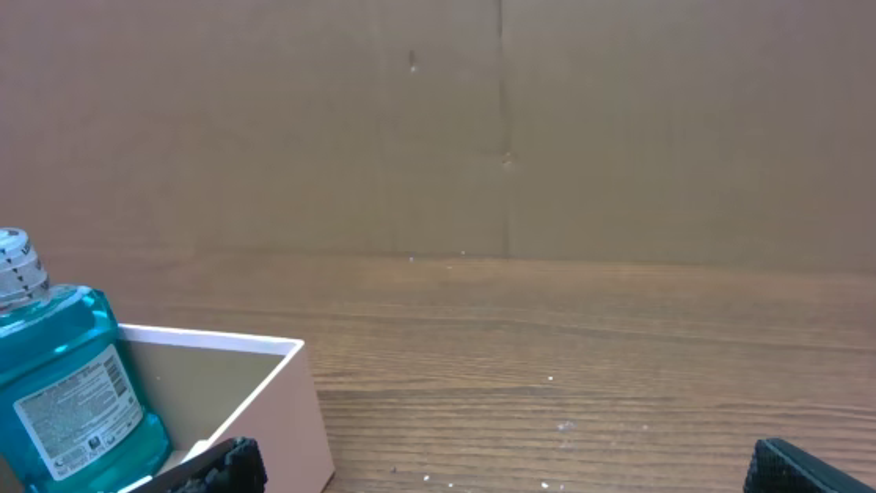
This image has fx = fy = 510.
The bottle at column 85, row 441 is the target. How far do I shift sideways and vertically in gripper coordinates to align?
left: 24 centimetres, down: 13 centimetres
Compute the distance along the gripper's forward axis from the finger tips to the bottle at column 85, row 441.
15 centimetres
